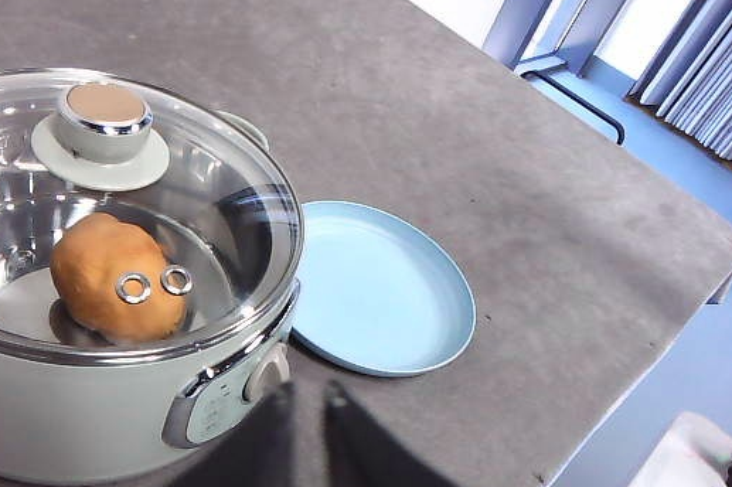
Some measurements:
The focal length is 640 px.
How far must the jaws travel forward to reach the level of the orange-brown potato @ (98, 269)?
Answer:
24.0 centimeters
How far is the orange-brown potato @ (98, 269) laterally from where the fingertips are?
Answer:
Left 12.4 centimeters
